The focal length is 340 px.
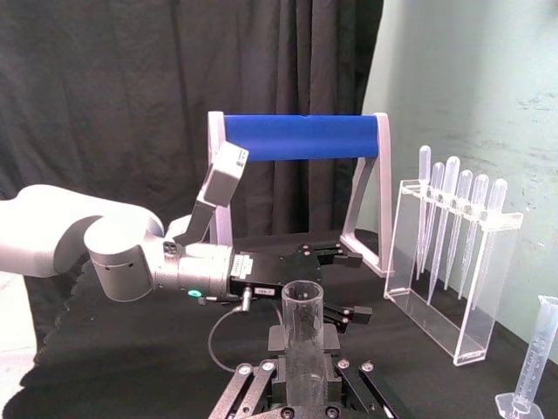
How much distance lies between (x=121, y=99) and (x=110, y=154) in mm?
189

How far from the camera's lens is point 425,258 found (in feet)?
1.62

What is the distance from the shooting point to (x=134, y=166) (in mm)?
1178

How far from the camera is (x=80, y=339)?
17.63 inches

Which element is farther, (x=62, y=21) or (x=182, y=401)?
(x=62, y=21)

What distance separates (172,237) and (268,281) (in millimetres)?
108

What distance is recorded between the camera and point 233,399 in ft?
0.43

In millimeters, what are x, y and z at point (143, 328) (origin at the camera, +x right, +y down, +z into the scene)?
(-191, 156, 469)

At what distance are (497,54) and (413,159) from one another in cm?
38.2

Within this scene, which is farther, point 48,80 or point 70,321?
point 48,80

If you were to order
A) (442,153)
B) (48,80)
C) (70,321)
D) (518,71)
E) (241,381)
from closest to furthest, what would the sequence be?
1. (241,381)
2. (70,321)
3. (518,71)
4. (442,153)
5. (48,80)

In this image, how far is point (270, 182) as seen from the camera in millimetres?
1110

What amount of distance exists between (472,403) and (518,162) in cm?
58.1

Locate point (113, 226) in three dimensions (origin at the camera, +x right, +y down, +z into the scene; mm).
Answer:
(-176, 12, 357)

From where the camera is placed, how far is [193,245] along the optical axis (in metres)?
0.37

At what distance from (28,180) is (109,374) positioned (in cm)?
105.6

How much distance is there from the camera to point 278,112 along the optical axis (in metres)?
1.02

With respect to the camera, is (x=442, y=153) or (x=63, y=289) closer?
(x=442, y=153)

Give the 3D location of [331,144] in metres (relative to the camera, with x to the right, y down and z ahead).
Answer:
(0.080, -0.115, 0.558)

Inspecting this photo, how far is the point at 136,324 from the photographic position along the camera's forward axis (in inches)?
18.80

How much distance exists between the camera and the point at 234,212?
1.18m

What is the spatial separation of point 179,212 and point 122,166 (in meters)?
0.25

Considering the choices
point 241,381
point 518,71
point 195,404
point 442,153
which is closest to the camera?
point 241,381
